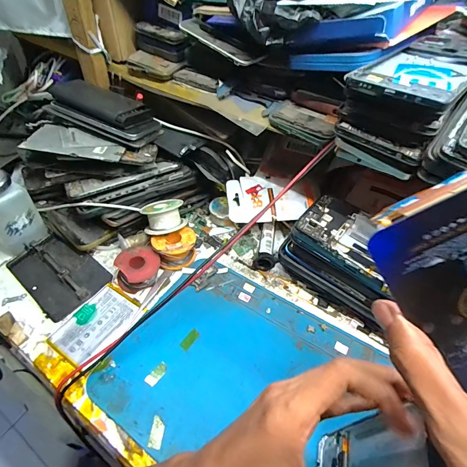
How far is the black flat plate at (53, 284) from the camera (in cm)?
39.1
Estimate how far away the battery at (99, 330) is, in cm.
34.6
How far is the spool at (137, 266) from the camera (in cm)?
38.4
